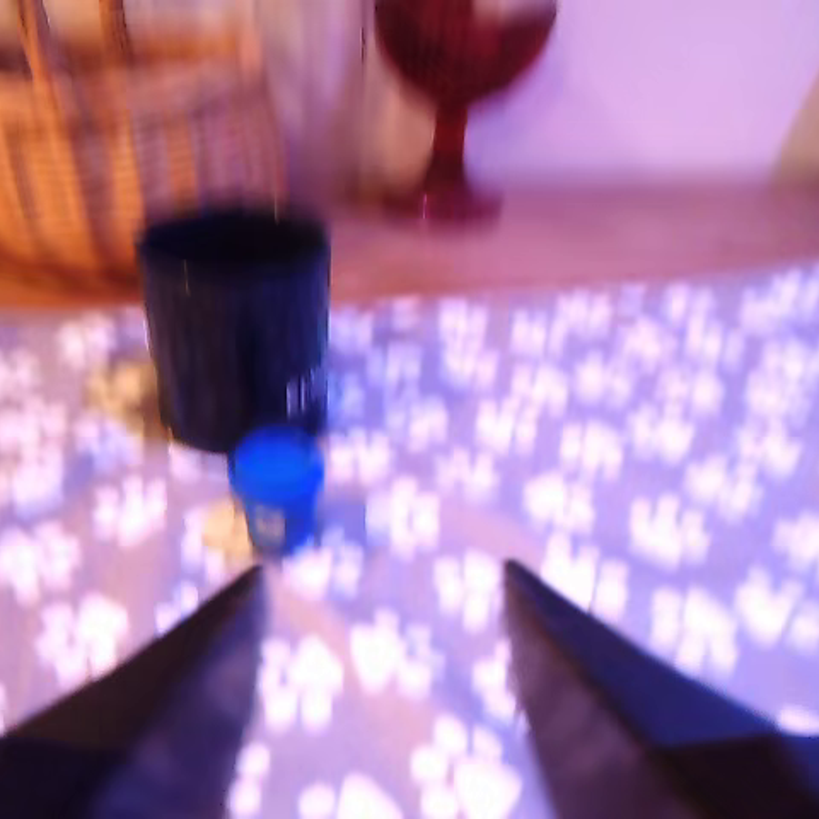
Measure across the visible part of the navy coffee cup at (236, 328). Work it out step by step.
Actual size ≈ 7.6 cm
Opposite edges: (151, 340), (329, 316)
Apparent size = √((329 - 151)² + (340 - 316)²) = 180 px
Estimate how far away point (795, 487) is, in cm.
33.9
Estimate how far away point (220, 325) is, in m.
0.302
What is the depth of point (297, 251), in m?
0.351
